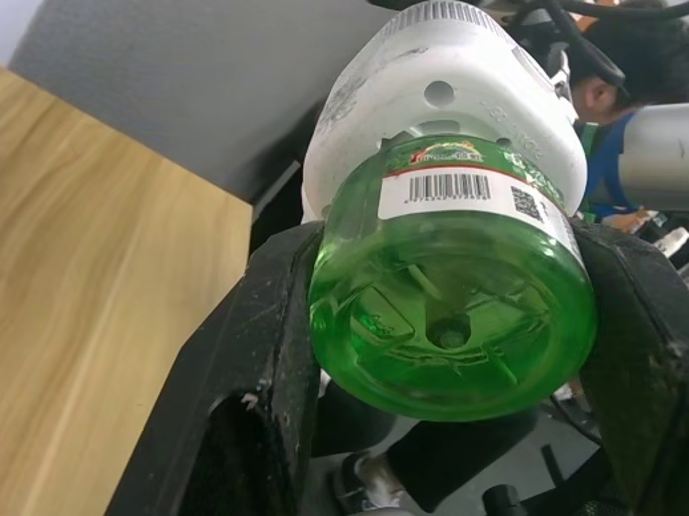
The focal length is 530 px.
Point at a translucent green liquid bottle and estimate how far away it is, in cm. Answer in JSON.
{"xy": [454, 299], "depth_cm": 7.8}
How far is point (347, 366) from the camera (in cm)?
8.4
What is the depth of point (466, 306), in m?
0.079
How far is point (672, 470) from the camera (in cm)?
6.2
